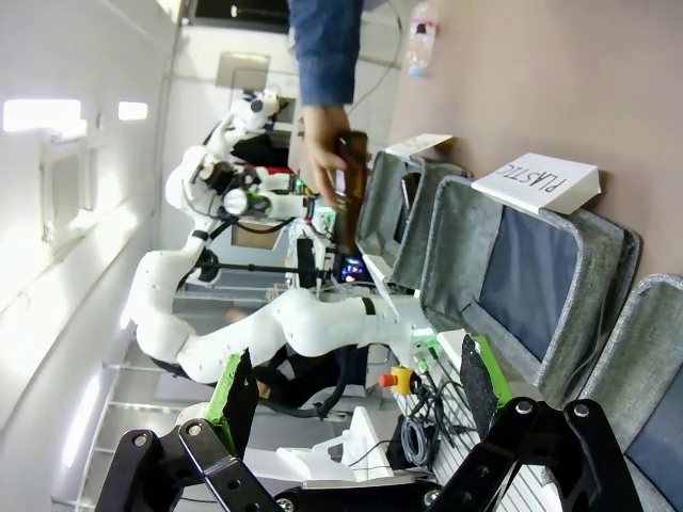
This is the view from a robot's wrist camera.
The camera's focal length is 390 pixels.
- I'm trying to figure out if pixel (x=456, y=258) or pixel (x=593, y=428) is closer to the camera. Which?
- Depth-wise, of pixel (x=456, y=258) and pixel (x=593, y=428), the nearer is pixel (x=593, y=428).
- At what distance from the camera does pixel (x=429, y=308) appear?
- Pixel (x=429, y=308) sits 55.7 cm from the camera.
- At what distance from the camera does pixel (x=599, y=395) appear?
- Judging by eye, pixel (x=599, y=395) is 23.9 cm from the camera.
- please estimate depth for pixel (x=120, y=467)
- Relative to the camera, pixel (x=120, y=467) sits at a depth of 8.3 cm.
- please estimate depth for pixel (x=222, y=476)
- In this image, the depth of pixel (x=222, y=476) is roughly 8.4 cm.
